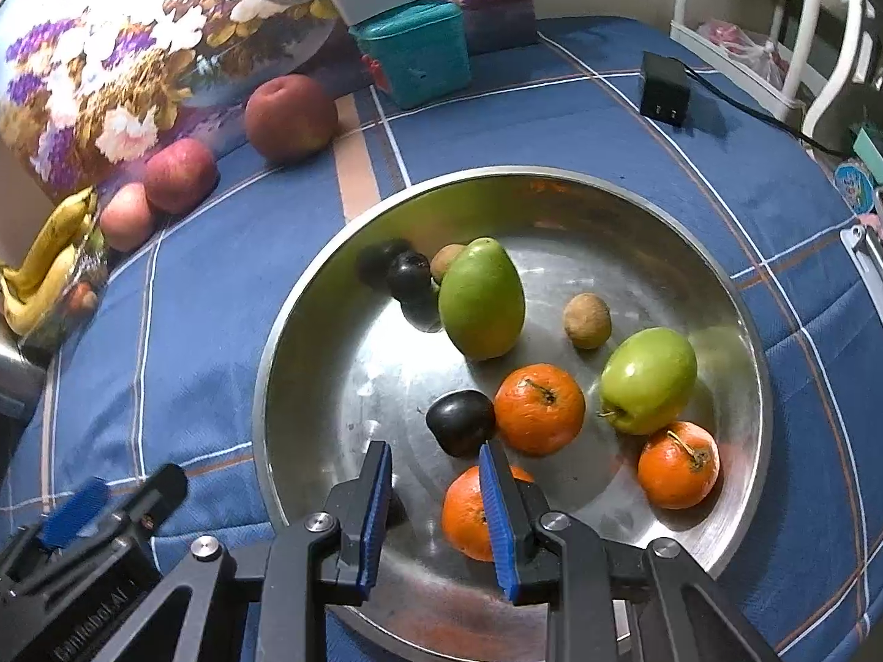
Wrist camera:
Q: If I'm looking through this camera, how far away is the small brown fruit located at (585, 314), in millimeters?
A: Around 155 mm.
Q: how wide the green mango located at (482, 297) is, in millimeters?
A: Around 36 mm.
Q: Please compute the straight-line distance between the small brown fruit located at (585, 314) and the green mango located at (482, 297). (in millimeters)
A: Around 49 mm.
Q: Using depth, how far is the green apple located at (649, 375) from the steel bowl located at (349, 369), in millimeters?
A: Around 141 mm.
